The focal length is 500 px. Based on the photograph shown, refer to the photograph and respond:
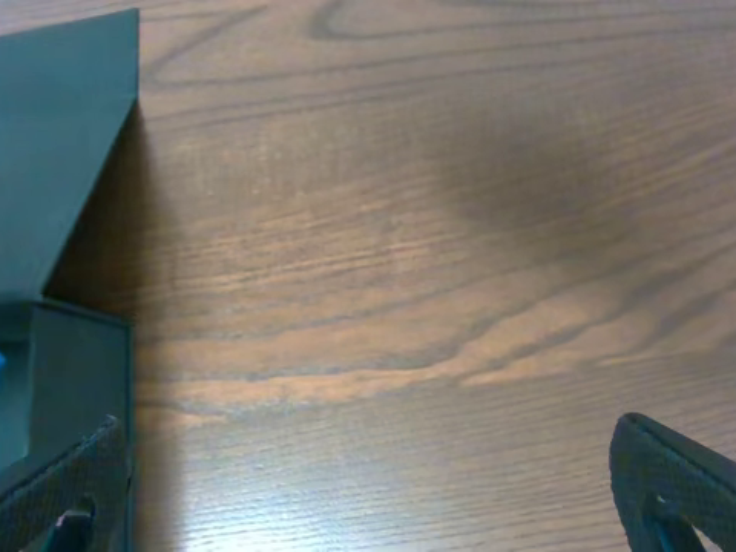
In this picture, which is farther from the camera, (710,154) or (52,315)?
(710,154)

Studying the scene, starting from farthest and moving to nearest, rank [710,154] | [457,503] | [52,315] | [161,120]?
[161,120]
[710,154]
[457,503]
[52,315]

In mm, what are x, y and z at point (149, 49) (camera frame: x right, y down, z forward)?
(-163, -168, 365)

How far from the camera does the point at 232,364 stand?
0.988 ft

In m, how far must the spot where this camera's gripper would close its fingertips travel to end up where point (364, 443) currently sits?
0.196

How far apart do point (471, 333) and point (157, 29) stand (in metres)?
0.319

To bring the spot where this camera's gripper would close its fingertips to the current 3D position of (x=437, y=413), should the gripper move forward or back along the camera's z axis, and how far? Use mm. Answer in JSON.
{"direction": "forward", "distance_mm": 186}

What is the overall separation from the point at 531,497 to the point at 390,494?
0.247 feet

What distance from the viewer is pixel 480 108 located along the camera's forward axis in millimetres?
324

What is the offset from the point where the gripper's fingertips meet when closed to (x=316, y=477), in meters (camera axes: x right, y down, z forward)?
(-0.028, 0.079, 0.185)

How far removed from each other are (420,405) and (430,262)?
84mm

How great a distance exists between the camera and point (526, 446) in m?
0.272

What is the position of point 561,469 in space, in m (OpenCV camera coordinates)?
(0.104, 0.104, 0.267)

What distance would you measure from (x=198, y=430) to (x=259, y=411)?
39mm

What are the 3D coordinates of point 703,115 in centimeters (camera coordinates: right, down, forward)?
(20.6, -9.9, 30.5)

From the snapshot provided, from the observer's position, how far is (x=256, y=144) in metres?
0.336

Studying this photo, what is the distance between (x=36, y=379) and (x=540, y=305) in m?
0.264

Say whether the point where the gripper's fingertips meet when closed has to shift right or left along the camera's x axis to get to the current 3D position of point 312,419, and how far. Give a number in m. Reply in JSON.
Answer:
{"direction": "left", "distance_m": 0.031}

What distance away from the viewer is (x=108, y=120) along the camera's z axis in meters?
0.339

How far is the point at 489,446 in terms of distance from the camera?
27.4cm

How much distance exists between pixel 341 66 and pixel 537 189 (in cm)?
15.7

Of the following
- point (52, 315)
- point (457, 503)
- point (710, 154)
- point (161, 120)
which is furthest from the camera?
point (161, 120)

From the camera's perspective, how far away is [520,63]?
12.91 inches

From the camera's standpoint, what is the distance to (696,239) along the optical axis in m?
0.288

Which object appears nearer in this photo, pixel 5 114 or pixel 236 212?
pixel 236 212

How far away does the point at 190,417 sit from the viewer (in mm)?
296

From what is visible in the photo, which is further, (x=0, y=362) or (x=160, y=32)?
(x=160, y=32)
